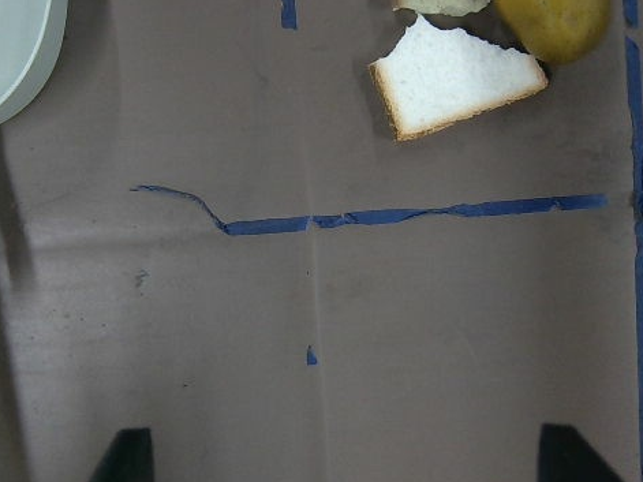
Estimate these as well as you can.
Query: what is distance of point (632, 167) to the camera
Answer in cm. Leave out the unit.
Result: 45.2
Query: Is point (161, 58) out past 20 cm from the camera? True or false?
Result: True.
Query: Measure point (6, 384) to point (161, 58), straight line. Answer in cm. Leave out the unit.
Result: 25.5
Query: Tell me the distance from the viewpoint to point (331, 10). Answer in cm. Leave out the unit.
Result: 42.9
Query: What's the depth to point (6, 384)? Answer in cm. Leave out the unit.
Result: 44.6
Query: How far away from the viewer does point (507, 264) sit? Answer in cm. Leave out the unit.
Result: 45.5
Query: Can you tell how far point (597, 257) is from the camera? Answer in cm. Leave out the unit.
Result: 45.8
